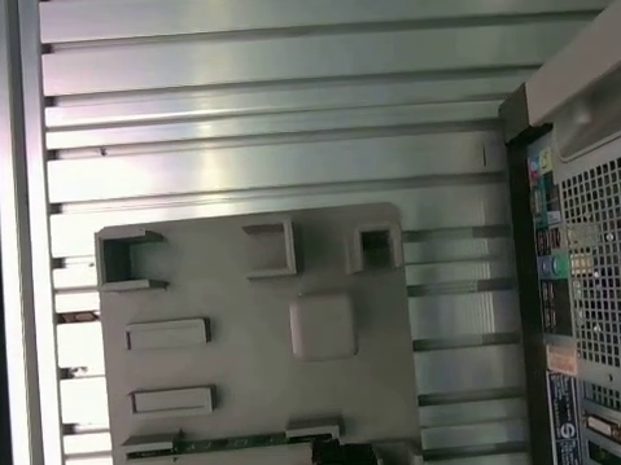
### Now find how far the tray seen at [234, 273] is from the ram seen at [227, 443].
I'd say 11.8 centimetres.

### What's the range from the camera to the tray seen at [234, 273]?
It's 36.1 centimetres away.

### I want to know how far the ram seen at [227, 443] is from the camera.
Estimated at 34.6 centimetres.

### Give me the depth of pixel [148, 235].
It's about 34.1 centimetres away.

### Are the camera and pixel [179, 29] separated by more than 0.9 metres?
no

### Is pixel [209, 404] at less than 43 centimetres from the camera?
yes

